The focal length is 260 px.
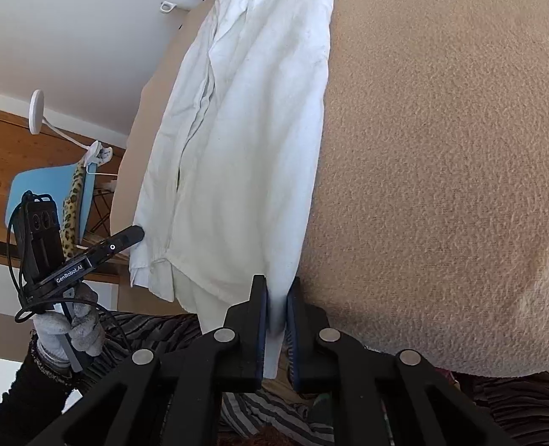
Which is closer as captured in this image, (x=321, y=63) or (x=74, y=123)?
(x=321, y=63)

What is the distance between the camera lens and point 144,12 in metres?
0.528

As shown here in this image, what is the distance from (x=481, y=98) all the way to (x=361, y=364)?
0.112 meters

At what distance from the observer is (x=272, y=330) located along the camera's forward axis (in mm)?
110

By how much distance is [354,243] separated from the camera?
0.370 feet

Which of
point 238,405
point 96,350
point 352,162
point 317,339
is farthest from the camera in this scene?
point 238,405

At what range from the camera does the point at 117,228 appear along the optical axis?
410mm

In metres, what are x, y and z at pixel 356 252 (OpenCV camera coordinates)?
(0.036, 0.013, 0.111)

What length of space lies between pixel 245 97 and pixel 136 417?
17.4 cm

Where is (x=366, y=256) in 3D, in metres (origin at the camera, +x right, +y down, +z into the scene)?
(0.040, 0.014, 0.108)

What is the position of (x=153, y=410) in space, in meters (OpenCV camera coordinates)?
(-0.033, 0.051, 0.052)

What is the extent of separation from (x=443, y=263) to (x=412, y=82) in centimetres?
8.4

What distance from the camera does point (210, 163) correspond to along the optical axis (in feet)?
0.566

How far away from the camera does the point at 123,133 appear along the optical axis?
1553 millimetres

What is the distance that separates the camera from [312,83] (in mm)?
126

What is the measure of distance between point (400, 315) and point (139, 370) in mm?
96

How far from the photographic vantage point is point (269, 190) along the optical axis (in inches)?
5.14

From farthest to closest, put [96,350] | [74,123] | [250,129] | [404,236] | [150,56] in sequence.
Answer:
1. [74,123]
2. [150,56]
3. [96,350]
4. [250,129]
5. [404,236]

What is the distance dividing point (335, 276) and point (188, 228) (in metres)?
0.115

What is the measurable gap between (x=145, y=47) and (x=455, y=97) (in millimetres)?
1013

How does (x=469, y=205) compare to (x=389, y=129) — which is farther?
(x=389, y=129)

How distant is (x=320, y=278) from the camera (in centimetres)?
12.2
